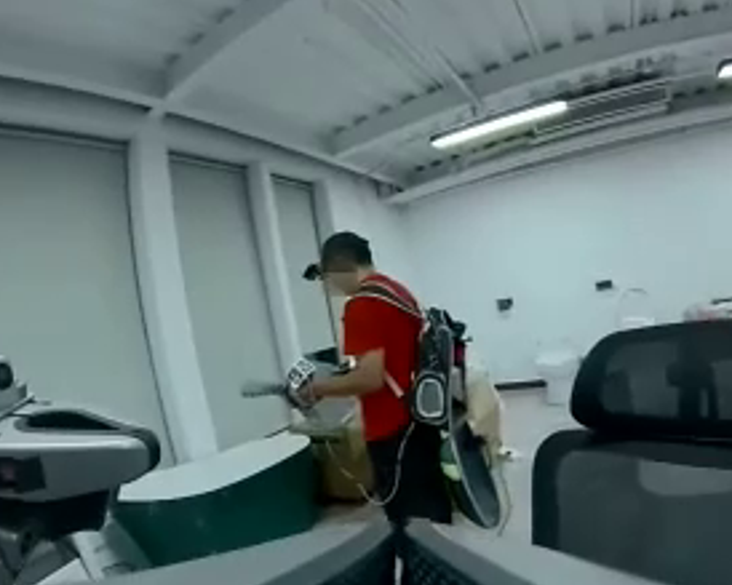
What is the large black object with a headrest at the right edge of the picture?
It is an office chair.
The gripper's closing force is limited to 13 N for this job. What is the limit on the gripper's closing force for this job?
The gripper's closing force is limited to 13 N.
What distance is there between the spot at column 573, row 273 and the spot at column 498, row 199? Use m. Just the number.
1.17
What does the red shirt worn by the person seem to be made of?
Fabric
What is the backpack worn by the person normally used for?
It is normally used for carrying items on one's back.
Which has the larger distance to the camera, the point at column 701, row 410 or the spot at column 169, row 158?
spot at column 169, row 158
Let me check the distance from the point at column 701, row 410 to the spot at column 169, row 158. Use m. Just the number.
3.21
